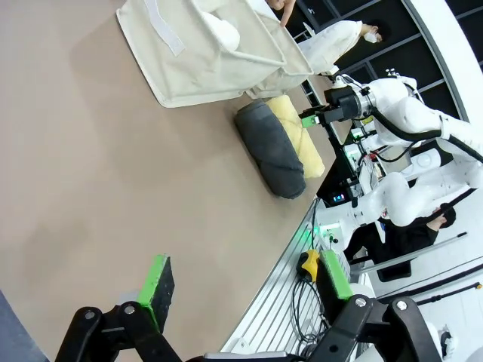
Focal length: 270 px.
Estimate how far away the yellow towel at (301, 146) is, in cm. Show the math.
Actual size ~ 22.0 cm
Edge pixels: (276, 97), (317, 177)
Apparent size = sqrt((317 - 276)**2 + (177 - 97)**2) = 90 px
Distance from the camera = focal length * actual size / apparent size = 270 * 22.0 / 90 = 66.0 cm
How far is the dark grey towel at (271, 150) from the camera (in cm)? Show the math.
Actual size ~ 20.2 cm
Edge pixels: (247, 105), (296, 196)
Apparent size = sqrt((296 - 247)**2 + (196 - 105)**2) = 103 px
Distance from the camera = focal length * actual size / apparent size = 270 * 20.2 / 103 = 53.0 cm
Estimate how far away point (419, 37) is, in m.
2.875
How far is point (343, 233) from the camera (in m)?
1.022
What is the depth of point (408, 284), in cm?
239.5
